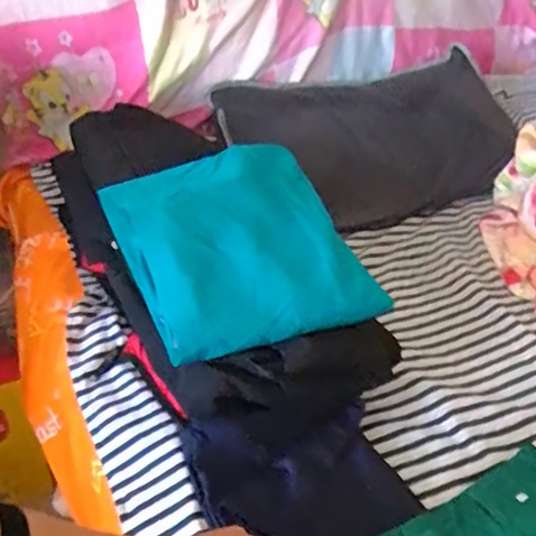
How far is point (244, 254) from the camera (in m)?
0.723
